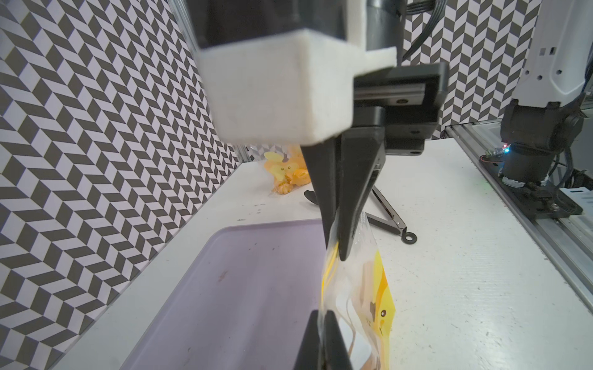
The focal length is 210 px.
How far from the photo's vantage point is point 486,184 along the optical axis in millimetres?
400

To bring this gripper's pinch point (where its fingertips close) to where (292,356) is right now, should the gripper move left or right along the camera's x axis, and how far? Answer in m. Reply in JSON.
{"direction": "left", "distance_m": 0.024}

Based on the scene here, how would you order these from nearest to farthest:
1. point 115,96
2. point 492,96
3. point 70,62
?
1. point 70,62
2. point 115,96
3. point 492,96

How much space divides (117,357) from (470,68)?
917 millimetres

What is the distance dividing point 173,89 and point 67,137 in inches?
10.77

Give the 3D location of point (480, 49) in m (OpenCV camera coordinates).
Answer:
(0.423, -0.348, 0.521)

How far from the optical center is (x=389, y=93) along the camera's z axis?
111mm

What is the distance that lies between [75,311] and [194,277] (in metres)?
0.206

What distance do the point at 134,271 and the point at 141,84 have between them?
400mm

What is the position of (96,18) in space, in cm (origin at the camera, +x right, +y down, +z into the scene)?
(-42.2, -32.6, 40.8)

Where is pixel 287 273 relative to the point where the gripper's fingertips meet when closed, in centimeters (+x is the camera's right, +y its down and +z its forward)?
(-3.9, 6.9, 24.6)

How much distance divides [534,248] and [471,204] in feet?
0.333

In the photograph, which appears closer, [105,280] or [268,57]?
[268,57]

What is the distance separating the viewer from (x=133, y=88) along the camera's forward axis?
46.7cm

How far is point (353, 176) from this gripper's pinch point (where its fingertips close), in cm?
6.9

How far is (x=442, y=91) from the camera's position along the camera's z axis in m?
0.102

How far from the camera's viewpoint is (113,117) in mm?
429

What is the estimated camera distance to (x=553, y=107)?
0.918 feet

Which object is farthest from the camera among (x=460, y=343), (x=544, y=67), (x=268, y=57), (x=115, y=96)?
(x=115, y=96)

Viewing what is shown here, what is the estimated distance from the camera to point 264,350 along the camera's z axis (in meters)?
0.261

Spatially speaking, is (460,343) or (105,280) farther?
(105,280)

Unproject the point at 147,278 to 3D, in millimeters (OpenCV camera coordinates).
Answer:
(-329, 155, 413)

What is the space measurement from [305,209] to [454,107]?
52.1 cm

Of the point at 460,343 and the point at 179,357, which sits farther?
the point at 179,357

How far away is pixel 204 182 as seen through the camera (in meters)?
0.646

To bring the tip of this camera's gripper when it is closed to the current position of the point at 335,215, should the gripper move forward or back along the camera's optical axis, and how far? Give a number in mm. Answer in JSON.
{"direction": "forward", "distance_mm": 34}

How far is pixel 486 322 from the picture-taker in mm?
234
